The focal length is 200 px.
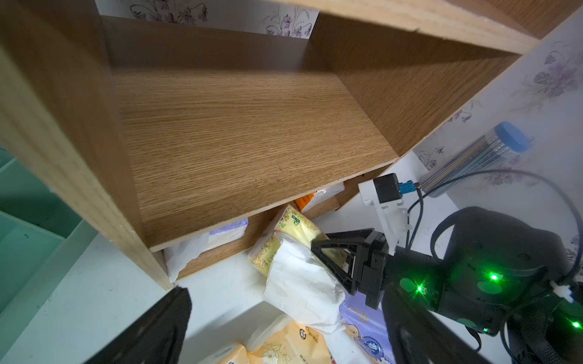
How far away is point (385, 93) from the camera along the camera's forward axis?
0.944 ft

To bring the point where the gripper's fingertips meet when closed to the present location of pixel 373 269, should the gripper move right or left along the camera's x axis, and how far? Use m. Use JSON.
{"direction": "right", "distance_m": 0.100}

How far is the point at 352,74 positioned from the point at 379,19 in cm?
27.7

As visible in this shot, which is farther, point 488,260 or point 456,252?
point 456,252

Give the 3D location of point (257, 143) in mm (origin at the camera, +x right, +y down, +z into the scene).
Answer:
(-32, -36, 216)

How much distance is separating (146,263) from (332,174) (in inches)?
7.12

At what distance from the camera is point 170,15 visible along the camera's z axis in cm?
33.4

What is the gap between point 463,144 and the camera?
0.61 m

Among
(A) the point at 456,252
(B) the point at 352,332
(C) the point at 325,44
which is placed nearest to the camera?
(A) the point at 456,252

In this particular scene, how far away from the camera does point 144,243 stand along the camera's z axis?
123mm

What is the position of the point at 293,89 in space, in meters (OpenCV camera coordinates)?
(0.007, -0.119, 0.286)

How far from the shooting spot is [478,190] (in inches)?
23.49

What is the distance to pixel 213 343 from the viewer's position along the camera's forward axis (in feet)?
0.85

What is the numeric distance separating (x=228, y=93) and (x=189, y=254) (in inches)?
6.81

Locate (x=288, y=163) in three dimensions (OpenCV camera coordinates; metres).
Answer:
(0.001, -0.016, 0.216)

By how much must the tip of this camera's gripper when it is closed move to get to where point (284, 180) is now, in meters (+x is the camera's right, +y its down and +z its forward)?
(-0.004, -0.050, 0.107)

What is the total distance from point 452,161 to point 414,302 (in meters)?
0.55

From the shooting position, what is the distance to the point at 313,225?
0.32 m

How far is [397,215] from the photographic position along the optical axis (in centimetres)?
25.6

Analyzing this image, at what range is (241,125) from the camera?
221 millimetres

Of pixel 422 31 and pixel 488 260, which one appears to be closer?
pixel 422 31

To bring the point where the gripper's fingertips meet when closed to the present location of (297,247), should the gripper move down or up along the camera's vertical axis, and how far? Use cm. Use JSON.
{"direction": "down", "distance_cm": 3.7}

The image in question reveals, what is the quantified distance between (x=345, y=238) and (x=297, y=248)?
70mm

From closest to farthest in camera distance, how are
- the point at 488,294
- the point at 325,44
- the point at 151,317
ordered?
the point at 151,317
the point at 488,294
the point at 325,44

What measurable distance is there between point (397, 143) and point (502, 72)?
11.9 cm

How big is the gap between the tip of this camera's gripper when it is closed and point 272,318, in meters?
0.24

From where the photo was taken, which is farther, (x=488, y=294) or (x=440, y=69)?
(x=440, y=69)
